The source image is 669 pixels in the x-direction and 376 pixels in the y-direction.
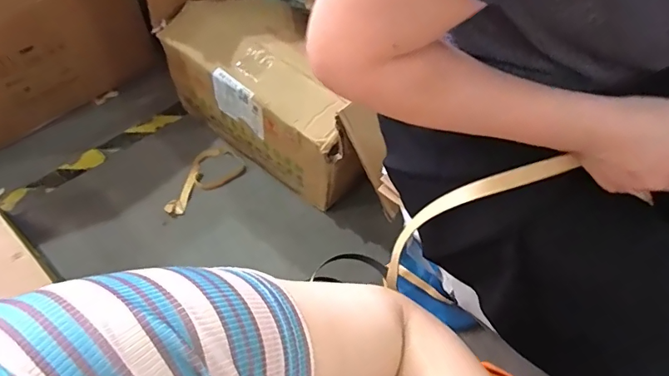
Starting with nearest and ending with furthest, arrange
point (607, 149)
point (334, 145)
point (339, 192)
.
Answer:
1. point (607, 149)
2. point (334, 145)
3. point (339, 192)

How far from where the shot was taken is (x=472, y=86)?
0.351 metres

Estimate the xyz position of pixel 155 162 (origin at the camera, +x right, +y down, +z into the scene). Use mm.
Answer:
(-401, -56, 1033)

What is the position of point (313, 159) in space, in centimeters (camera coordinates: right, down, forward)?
(-4.1, -5.5, 89.6)

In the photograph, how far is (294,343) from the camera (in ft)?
0.702

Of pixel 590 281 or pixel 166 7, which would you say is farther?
pixel 166 7

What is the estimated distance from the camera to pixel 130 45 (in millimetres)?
1047

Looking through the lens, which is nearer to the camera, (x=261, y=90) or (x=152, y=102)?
(x=261, y=90)

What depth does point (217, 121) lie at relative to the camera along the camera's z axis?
3.233ft

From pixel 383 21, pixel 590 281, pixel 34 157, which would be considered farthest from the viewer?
pixel 34 157

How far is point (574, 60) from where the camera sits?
1.228ft

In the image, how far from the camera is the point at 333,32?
1.107 ft

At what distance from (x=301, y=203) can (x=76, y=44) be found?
56.4cm

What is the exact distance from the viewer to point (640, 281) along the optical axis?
415mm

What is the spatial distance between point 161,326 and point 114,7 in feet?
3.228

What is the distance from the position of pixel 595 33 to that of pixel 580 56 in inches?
1.18

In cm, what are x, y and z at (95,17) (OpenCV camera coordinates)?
(-48.4, -34.3, 94.8)

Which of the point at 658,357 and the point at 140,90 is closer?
the point at 658,357

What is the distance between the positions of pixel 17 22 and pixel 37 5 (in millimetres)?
47

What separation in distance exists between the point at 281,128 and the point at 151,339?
2.273 feet

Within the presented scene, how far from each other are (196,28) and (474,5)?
728mm

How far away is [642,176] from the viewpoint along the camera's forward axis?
37.7 cm

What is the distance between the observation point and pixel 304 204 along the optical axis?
965mm
